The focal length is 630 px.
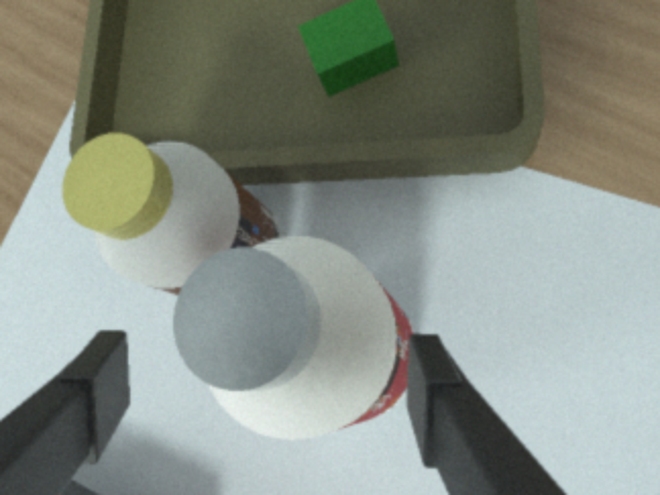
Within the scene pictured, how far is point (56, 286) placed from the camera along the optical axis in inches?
11.98

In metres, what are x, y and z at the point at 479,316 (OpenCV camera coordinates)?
(0.060, 0.027, 0.262)

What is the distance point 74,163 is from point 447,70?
0.170 metres

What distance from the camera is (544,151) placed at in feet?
0.886

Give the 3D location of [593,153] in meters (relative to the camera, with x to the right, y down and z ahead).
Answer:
(0.109, -0.039, 0.266)

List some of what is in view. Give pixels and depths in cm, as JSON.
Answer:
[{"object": "tray", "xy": [247, 66], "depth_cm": 30.4}, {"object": "bottle", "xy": [276, 333], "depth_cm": 13.2}]

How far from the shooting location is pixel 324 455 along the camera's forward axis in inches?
10.35

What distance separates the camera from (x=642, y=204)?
10.14 inches

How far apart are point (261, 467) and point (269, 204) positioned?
0.112 metres

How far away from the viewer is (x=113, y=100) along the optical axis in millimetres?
313

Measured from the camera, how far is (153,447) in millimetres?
278

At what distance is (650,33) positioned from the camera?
27.1 centimetres

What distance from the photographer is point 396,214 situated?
0.909 feet
